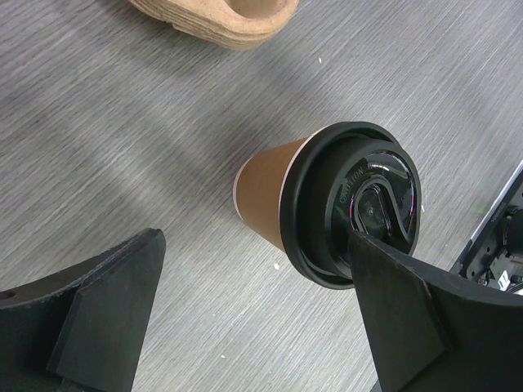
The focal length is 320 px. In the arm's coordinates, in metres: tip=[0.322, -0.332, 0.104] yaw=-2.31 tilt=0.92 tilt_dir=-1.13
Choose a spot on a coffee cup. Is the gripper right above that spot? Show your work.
Coffee cup: pixel (323, 204)
Going straight down, the gripper lands at: (199, 217)
Offset right in the picture ≈ 0.023 m
Offset up in the picture ≈ 0.015 m
Picture right, in the arm's axes = (cos(yaw), sin(yaw)) = (cos(-2.31), sin(-2.31)) = (-0.674, -0.739)
Picture up, in the arm's axes = (-sin(yaw), cos(yaw)) = (0.739, -0.674)
Move = offset right × picture right + offset up × picture up = 0.023 × (-0.674, -0.739) + 0.015 × (0.739, -0.674) = (-0.004, -0.027) m
Goal = tip + move = (0.322, -0.332) + (-0.004, -0.027) = (0.318, -0.359) m
Distance to move = √((-0.004)² + (-0.027)²) = 0.027 m
Lined up (within 0.02 m)? 0.027 ≥ 0.02, so no
